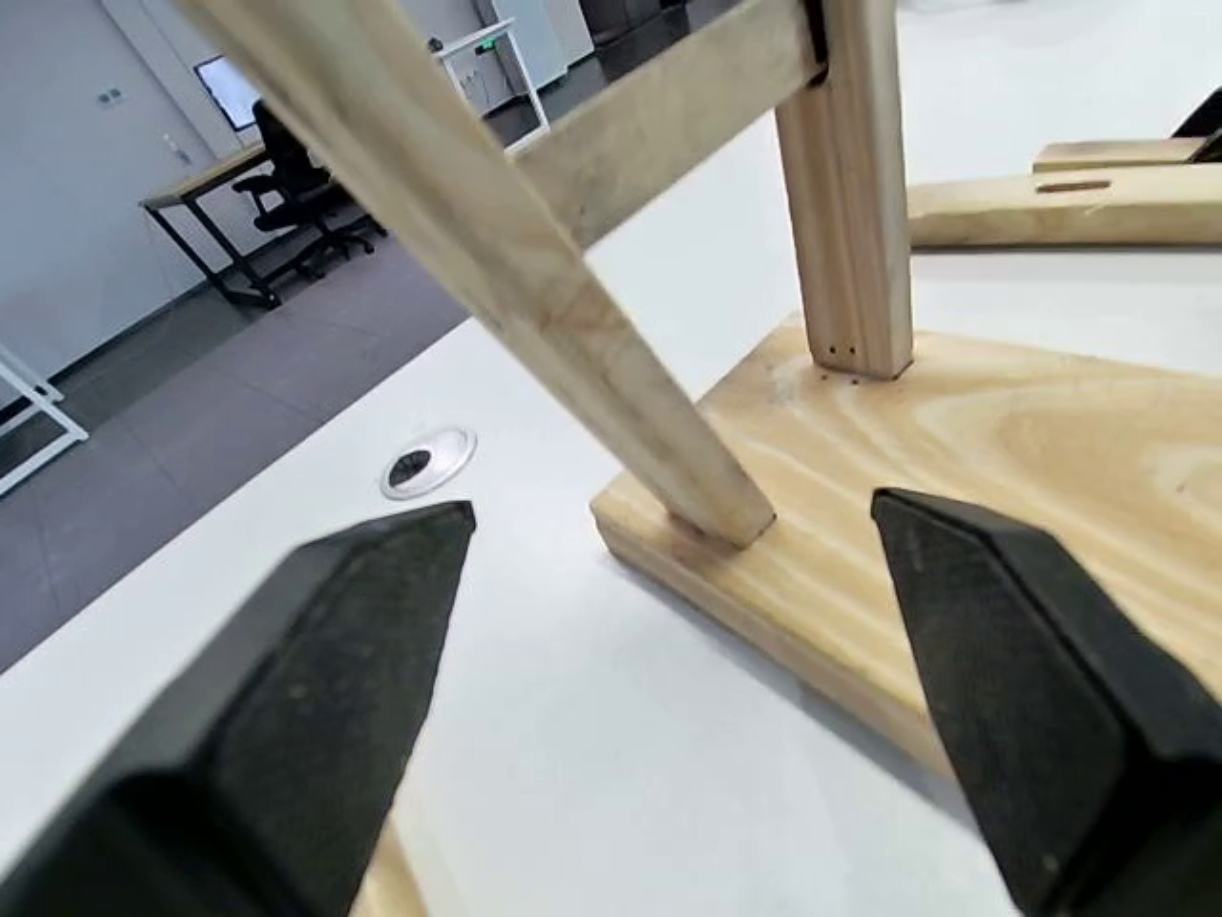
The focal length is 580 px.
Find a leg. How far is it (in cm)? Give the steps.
Pixel: (842, 144)
Edge pixels: (789, 193), (903, 186)
Size in the image = √((903 - 789)² + (193 - 186)²) = 114 px
Actual size ≈ 3.6 cm
Depth = focal length · actual size / size in the image = 580 · 3.6 / 114 = 18.3 cm
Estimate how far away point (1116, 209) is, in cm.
27.0
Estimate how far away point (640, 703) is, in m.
0.197
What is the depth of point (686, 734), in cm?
18.4
